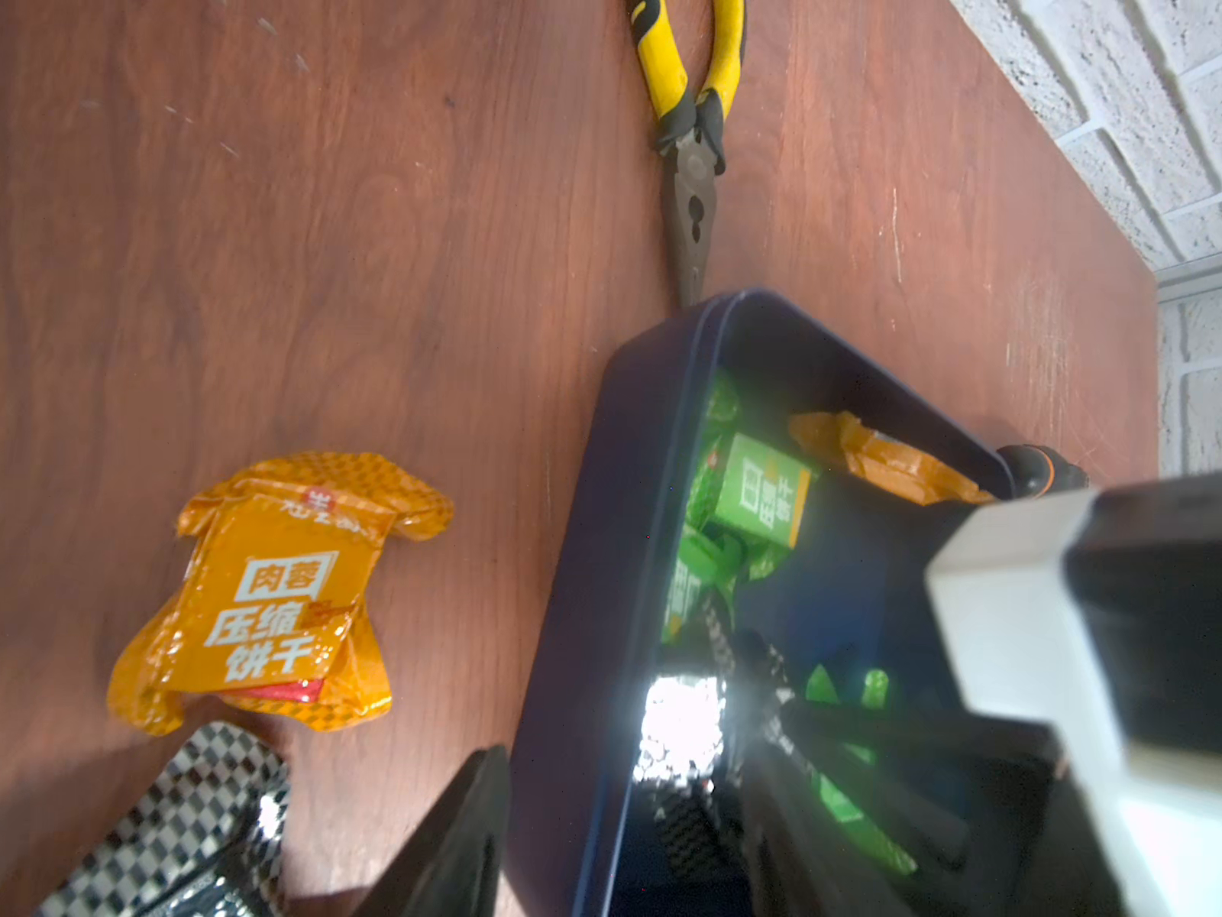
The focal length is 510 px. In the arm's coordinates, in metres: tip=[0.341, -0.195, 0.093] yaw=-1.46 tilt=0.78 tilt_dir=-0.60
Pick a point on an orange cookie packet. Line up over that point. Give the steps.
Orange cookie packet: pixel (261, 635)
Spot straight below the gripper: (495, 661)
Gap right in the picture ≈ -0.060 m
Gap up in the picture ≈ 0.018 m
Picture right, in the arm's axes = (cos(yaw), sin(yaw)) = (cos(-1.46), sin(-1.46)) = (0.111, -0.994)
Picture up, in the arm's axes = (-sin(yaw), cos(yaw)) = (0.994, 0.111)
Move = gap right · picture right + gap up · picture up = -0.060 · (0.111, -0.994) + 0.018 · (0.994, 0.111) = (0.011, 0.062) m
New position = tip + move = (0.341, -0.195) + (0.011, 0.062) = (0.352, -0.133) m
Length of the move = √(0.011² + 0.062²) = 0.063 m
Already lined up (within 0.02 m)? 0.063 ≥ 0.02, so no
